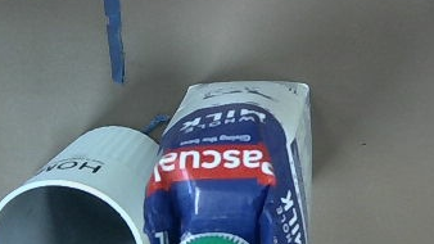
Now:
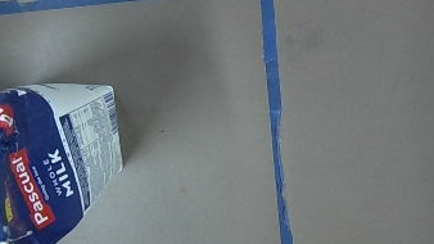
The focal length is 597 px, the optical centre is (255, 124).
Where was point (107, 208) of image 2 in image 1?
hidden
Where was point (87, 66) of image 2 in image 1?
[280, 56]
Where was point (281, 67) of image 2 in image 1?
out of view
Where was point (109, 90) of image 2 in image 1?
[306, 90]
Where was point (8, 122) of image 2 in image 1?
[272, 175]
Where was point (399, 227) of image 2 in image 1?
out of view
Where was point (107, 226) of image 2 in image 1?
out of view
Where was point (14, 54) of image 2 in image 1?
[188, 36]
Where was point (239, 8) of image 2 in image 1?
out of view
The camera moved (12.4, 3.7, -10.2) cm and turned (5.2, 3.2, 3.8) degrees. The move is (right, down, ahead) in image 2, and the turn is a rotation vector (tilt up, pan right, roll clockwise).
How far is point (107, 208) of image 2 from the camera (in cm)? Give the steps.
Same point in image 1: hidden, so can't triangulate
Depth ≈ 49.4 cm
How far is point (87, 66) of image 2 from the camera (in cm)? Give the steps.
Same point in image 1: (280, 56)
Lens distortion: small
Without the rotation = (280, 56) rotated by (-5.2, -3.2, -3.8) degrees = (244, 110)
Disparity in x = 244 - 87 = 157 px
Pixels from centre = 244 - 255 = -11 px
Depth = (focal length × move right - pixels from centre × move ahead) / disparity = (597 × 12.4 - (-11) × (-10.2)) / 157 = (7402.8 - 112.2) / 157 = 7290.6 / 157 = 46.4 cm
